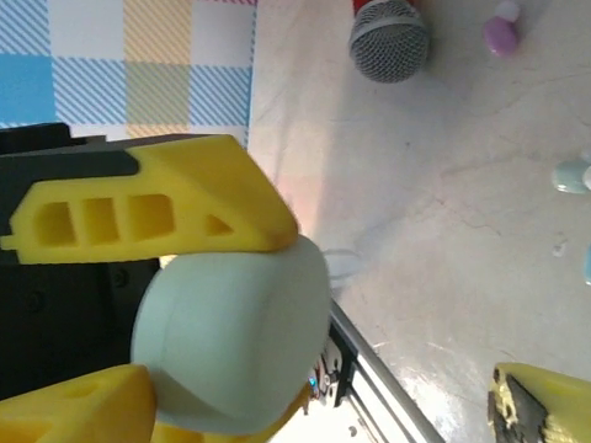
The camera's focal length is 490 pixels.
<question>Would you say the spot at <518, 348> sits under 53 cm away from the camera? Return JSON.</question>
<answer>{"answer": true}</answer>
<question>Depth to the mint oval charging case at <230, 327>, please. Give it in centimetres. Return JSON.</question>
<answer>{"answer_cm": 9.4}</answer>
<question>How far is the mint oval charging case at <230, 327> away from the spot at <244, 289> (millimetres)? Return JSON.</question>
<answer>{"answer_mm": 8}</answer>
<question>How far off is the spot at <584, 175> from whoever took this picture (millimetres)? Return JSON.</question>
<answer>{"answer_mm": 195}</answer>
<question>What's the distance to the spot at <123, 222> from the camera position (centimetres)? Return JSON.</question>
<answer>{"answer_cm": 10.9}</answer>
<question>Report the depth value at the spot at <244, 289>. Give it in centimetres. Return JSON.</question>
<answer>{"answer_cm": 9.7}</answer>
